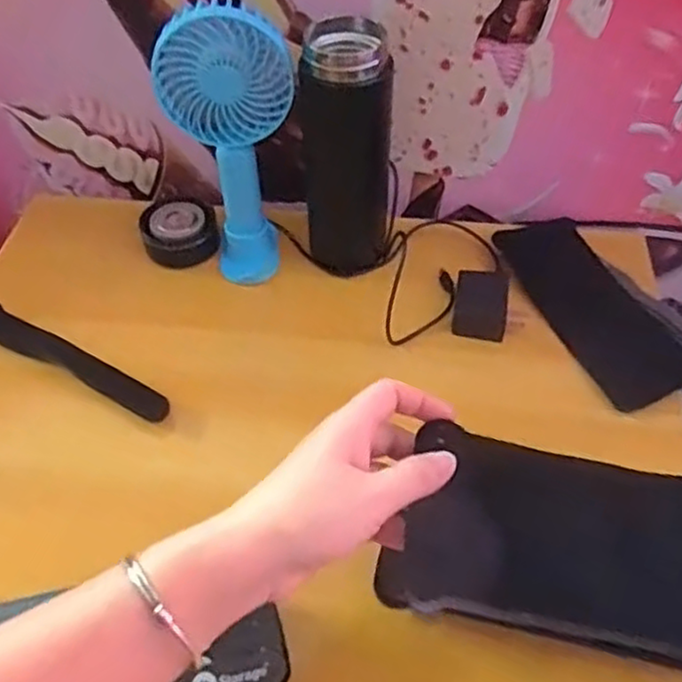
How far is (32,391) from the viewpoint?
0.530 metres

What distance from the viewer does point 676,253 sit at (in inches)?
28.39

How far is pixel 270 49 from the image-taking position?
52.5 centimetres

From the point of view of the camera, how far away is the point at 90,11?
629 mm

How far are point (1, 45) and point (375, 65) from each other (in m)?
0.393

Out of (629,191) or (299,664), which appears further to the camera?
(629,191)

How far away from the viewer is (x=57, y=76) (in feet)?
2.217

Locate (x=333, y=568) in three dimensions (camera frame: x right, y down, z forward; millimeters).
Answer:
(-5, 148, 452)

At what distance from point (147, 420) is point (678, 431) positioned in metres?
0.398

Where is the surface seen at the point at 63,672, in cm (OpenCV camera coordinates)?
(-10.2, 12.1, 25.1)

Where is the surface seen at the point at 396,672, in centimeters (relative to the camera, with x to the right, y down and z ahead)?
(3.5, 20.7, 43.3)

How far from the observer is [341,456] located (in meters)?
0.307

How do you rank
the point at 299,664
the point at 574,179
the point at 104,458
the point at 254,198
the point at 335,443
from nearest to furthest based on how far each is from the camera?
1. the point at 335,443
2. the point at 299,664
3. the point at 104,458
4. the point at 254,198
5. the point at 574,179

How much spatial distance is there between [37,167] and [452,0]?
0.459m

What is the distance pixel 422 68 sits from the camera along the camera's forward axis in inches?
24.34

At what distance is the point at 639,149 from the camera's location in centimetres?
64.4

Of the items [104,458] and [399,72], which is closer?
[104,458]

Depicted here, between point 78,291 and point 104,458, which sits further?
point 78,291

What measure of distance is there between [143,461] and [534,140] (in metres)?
0.449

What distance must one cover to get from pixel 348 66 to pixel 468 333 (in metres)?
0.228

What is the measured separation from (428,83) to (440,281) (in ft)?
0.578

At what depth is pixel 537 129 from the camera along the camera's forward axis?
646mm

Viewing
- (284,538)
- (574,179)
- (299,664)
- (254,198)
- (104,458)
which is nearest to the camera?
(284,538)
